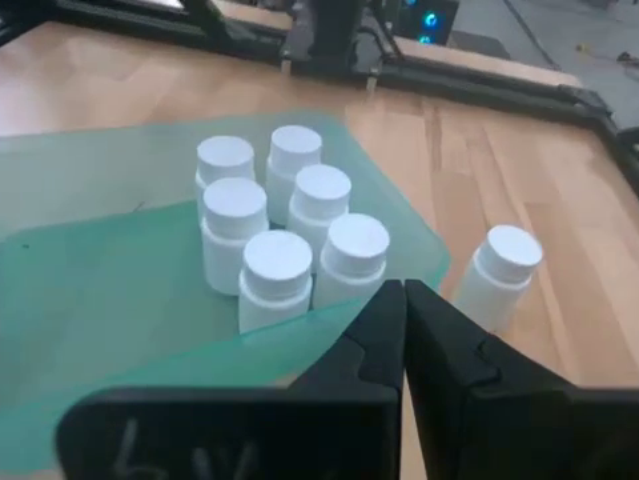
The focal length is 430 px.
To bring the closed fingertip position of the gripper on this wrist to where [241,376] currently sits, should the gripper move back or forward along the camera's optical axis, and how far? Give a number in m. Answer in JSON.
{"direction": "forward", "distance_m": 0.125}

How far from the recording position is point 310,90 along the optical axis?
527 millimetres

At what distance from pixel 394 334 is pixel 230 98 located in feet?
1.495

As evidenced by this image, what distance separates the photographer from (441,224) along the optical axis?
14.87 inches

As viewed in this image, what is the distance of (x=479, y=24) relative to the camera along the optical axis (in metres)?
3.354

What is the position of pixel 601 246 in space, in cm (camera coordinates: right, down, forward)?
(26.6, 0.6, 38.6)

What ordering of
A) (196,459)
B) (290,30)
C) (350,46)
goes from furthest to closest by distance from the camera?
(290,30) > (350,46) > (196,459)

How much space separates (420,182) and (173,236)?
23.0cm

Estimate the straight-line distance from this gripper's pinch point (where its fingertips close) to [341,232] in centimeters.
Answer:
14.4

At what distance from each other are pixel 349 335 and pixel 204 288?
235mm

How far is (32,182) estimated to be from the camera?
29.8cm

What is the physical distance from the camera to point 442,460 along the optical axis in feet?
0.241

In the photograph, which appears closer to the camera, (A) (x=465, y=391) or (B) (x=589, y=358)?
(A) (x=465, y=391)

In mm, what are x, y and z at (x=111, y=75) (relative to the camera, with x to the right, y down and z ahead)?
(-222, -176, 486)

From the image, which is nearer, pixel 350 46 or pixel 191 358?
pixel 191 358

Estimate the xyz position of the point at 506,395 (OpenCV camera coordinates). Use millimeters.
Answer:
(25, 20, 55)

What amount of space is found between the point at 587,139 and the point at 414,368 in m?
0.578

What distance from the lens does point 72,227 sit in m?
0.322

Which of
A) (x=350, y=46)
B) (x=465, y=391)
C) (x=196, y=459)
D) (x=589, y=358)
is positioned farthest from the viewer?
(x=350, y=46)

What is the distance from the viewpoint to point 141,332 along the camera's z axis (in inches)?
10.60

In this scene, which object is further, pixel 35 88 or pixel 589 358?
pixel 35 88

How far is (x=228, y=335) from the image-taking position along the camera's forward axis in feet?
0.901

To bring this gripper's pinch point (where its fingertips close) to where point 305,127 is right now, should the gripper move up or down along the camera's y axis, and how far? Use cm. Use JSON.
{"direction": "up", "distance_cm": 10.8}

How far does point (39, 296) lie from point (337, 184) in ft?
0.638

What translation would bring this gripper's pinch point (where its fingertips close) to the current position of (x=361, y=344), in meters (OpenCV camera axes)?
(-0.013, -0.001, -0.033)

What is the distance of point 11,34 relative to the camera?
0.515 meters

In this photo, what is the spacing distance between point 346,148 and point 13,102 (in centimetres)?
32.1
